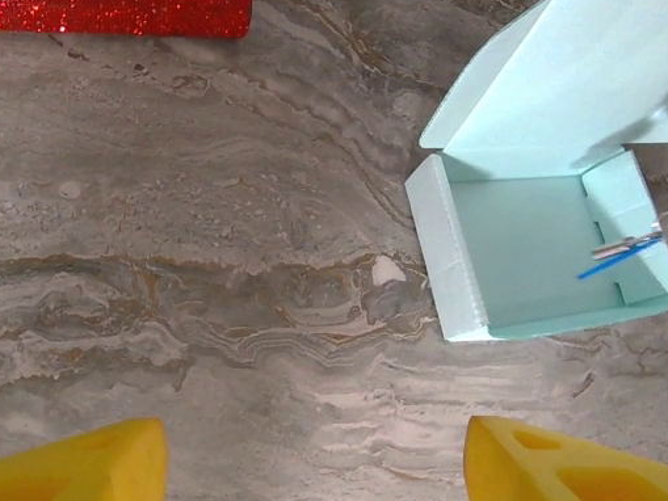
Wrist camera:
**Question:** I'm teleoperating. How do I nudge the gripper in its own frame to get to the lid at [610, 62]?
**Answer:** right 151 mm, up 48 mm, forward 208 mm

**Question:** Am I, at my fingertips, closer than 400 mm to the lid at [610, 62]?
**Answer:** yes

